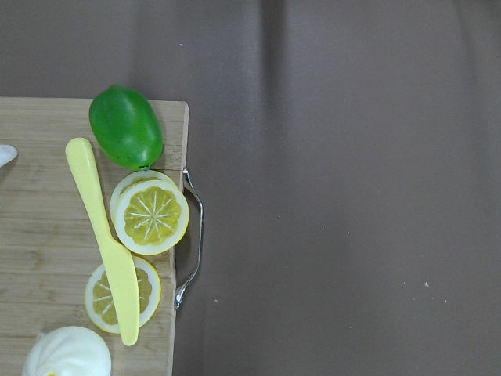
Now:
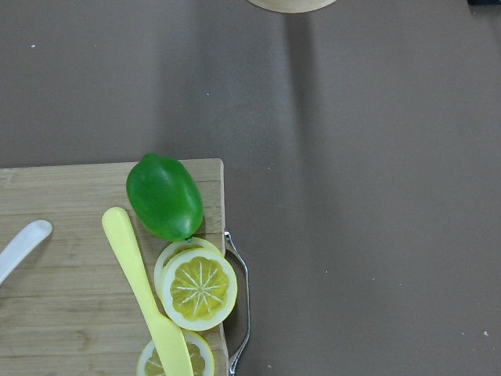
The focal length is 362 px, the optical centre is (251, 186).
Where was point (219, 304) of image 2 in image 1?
[170, 231]
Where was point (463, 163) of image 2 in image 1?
[418, 125]
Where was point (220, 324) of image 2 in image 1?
[170, 251]
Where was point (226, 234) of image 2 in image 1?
[185, 172]
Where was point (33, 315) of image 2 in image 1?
out of view
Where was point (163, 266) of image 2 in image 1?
[120, 194]
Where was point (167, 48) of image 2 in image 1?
out of view
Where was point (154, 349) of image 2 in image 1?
[104, 272]
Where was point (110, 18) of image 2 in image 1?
out of view
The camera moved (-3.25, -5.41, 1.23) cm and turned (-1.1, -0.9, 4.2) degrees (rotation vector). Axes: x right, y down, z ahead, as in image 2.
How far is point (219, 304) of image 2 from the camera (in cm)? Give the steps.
In image 1: (170, 231)
Lens distortion: small
With the camera's turn undone = (170, 231) rotated by (1.1, 0.9, -4.2) degrees = (179, 229)
Parallax in y = 229 - 304 = -75 px
Pixels from centre = 229 - 186 = 43 px
Depth = (focal length * move down - pixels from centre * move ahead) / parallax = (362 * (-5.41) - 43 * 1.23) / (-75) = (-1958.42 - 52.89) / (-75) = -2011.31 / (-75) = 26.8 cm
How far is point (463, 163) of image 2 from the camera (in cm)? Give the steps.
In image 1: (418, 125)
Lens distortion: small
With the camera's turn undone = (418, 125) rotated by (1.1, 0.9, -4.2) degrees = (420, 105)
Parallax in y = 105 - 163 = -58 px
Pixels from centre = 105 - 186 = -81 px
Depth = (focal length * move down - pixels from centre * move ahead) / parallax = (362 * (-5.41) - (-81) * 1.23) / (-58) = (-1958.42 - (-99.63)) / (-58) = -1858.79 / (-58) = 32.0 cm
